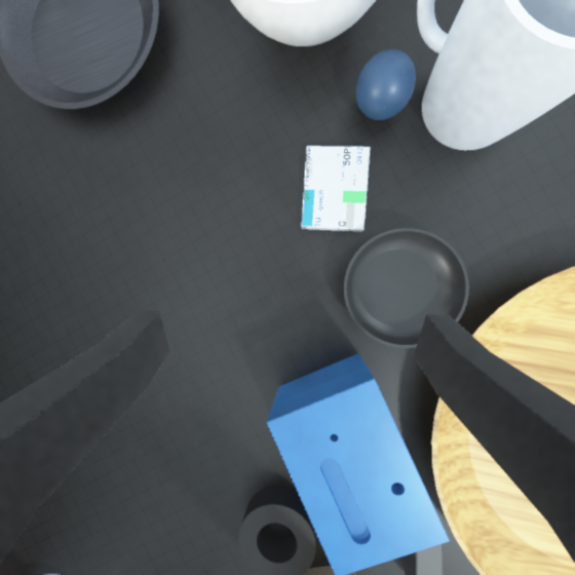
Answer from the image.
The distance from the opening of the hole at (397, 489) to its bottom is 0.8cm.
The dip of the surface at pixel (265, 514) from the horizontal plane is 0°.
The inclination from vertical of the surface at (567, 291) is 62°.
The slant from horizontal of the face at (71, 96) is 31°.
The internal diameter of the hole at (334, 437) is 0.5cm.
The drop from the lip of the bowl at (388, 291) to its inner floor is 1.6cm.
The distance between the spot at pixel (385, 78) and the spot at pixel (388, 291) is 14.3cm.
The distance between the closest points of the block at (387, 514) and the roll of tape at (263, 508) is 1.7cm.
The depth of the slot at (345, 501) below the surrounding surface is 0.3cm.
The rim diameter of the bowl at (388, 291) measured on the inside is 8.2cm.
